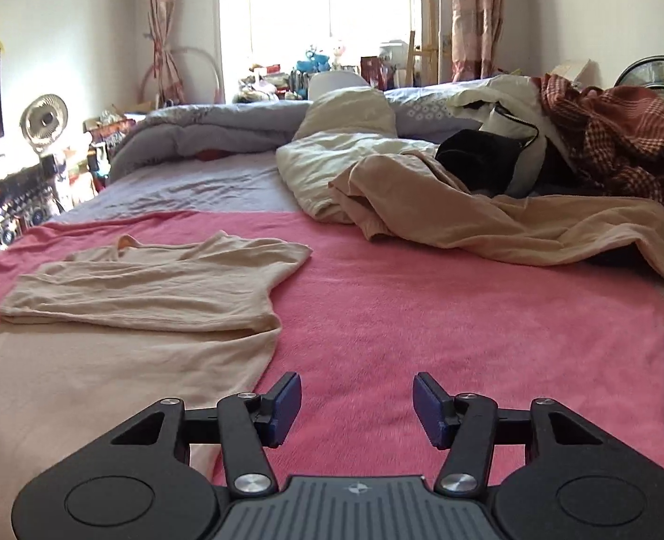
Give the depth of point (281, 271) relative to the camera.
About 13.7 in.
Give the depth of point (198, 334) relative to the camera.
About 10.7 in.
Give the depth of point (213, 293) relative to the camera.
About 12.8 in.
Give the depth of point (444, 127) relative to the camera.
About 35.9 in.
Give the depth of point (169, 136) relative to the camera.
About 39.9 in.
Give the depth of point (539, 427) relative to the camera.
About 2.6 in.
